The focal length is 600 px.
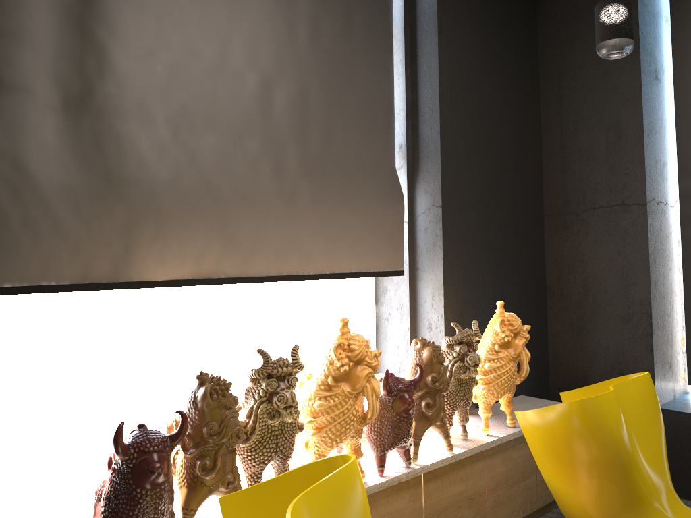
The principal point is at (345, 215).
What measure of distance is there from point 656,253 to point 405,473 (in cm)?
222

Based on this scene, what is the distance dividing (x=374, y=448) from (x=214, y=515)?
2.23 feet

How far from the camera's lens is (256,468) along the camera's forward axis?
2065mm

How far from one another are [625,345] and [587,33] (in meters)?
2.02

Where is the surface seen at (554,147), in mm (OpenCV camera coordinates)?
(1426, -467, 4076)

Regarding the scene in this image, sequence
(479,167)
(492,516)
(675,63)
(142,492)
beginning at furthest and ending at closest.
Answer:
(675,63)
(479,167)
(492,516)
(142,492)

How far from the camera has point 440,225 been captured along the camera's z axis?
133 inches

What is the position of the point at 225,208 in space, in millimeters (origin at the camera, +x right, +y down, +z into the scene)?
(-538, -32, 2682)

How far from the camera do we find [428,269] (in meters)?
3.43

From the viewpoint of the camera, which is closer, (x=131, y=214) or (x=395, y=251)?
(x=131, y=214)

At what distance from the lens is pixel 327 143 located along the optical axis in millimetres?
3128

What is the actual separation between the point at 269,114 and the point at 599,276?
2.36 meters

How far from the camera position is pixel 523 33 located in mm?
4067

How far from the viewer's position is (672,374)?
3726 mm

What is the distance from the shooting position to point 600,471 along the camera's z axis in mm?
2259

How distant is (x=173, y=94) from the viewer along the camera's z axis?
8.34 feet

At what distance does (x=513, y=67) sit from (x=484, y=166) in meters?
0.79

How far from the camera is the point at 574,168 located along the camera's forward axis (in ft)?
13.0

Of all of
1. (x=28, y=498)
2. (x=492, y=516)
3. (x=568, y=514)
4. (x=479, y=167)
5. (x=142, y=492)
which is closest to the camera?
(x=142, y=492)

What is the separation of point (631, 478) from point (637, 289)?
165 centimetres

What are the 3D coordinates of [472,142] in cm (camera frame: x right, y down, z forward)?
(77, -44, 361)

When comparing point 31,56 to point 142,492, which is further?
point 31,56
